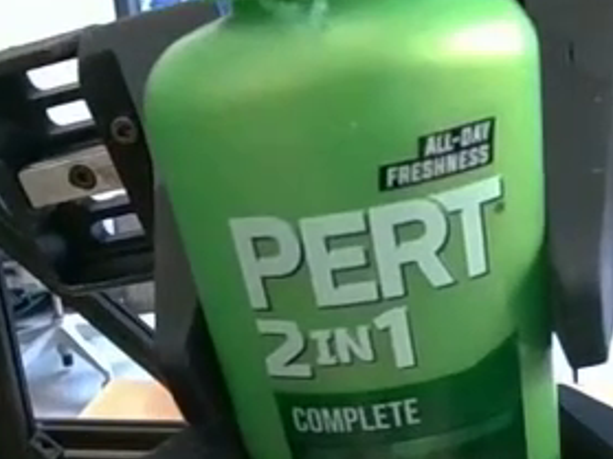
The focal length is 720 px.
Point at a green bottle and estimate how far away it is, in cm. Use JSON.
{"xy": [343, 104], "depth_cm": 6.1}
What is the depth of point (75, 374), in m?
2.583
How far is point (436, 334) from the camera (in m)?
0.070
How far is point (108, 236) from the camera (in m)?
0.174
